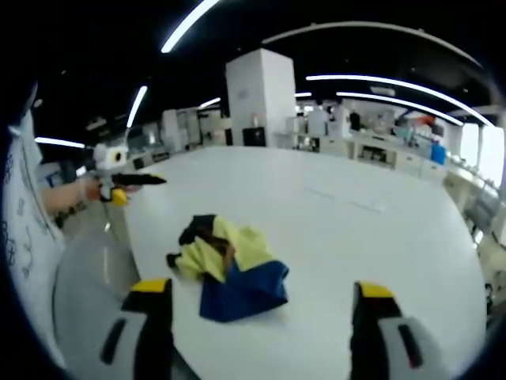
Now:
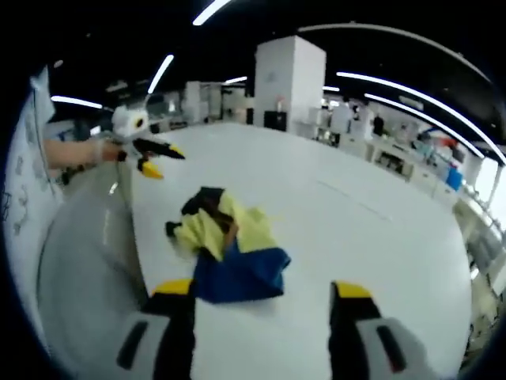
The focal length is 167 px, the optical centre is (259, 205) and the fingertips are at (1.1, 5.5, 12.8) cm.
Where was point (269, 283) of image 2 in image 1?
[272, 294]
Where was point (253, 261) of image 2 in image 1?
[254, 277]
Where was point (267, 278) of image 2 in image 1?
[269, 290]
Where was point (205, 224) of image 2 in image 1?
[204, 250]
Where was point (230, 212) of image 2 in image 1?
[224, 235]
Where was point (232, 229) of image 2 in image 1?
[229, 251]
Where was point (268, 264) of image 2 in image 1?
[268, 277]
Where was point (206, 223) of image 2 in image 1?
[204, 249]
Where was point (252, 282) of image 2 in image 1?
[255, 296]
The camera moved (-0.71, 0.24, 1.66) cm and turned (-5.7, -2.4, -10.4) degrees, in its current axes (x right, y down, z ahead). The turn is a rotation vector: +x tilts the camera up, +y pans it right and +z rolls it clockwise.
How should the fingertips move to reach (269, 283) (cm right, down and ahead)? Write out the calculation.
Same point in image 1: (272, 294)
Lens distortion: small
With the camera's turn undone = (272, 294) rotated by (5.7, 2.4, 10.4) degrees = (264, 275)
Disparity in y = 275 - 283 = -8 px, too small to triangulate
Depth ≈ 19.7 cm
Right of the camera ≈ 1.3 cm
Down from the camera ≈ 10.1 cm
Offset = (right, down, depth) - fingertips = (1.3, 10.1, 19.7) - (1.1, 5.5, 12.8) = (0.2, 4.6, 6.9) cm
If I closed now, would that point be between the fingertips? no
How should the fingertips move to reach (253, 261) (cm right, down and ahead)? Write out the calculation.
Same point in image 1: (254, 277)
Lens distortion: small
With the camera's turn undone = (254, 277) rotated by (5.7, 2.4, 10.4) degrees = (250, 257)
Disparity in y = 257 - 261 = -4 px, too small to triangulate
Depth ≈ 22.0 cm
Right of the camera ≈ -0.9 cm
Down from the camera ≈ 7.8 cm
Offset = (right, down, depth) - fingertips = (-0.9, 7.8, 22.0) - (1.1, 5.5, 12.8) = (-2.0, 2.3, 9.2) cm
If I closed now, would that point be between the fingertips? no
